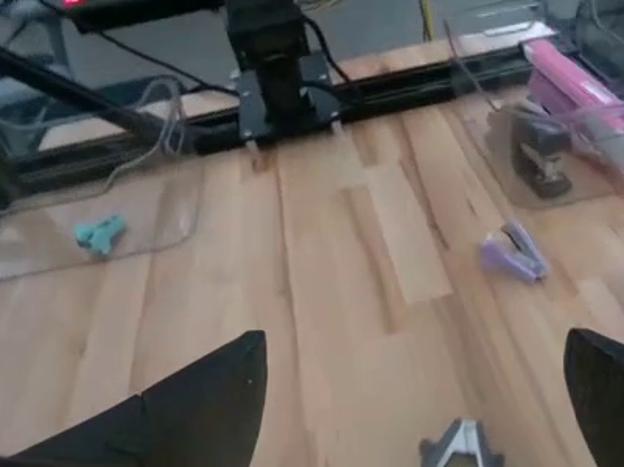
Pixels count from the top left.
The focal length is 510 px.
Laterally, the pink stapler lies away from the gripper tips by 21 cm to the right.
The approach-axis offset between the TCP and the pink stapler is 36 cm.
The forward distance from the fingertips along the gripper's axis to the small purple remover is 31 cm.
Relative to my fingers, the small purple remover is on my right.
